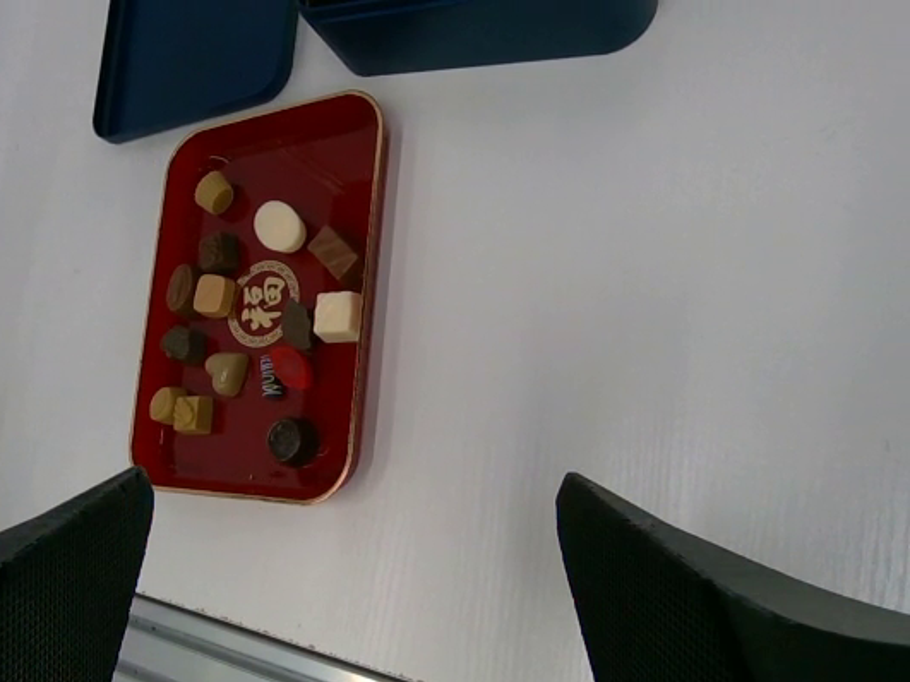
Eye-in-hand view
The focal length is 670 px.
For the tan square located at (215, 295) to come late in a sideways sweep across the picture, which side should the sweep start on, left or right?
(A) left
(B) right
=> (B)
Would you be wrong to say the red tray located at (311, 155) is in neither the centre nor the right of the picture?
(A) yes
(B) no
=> (B)
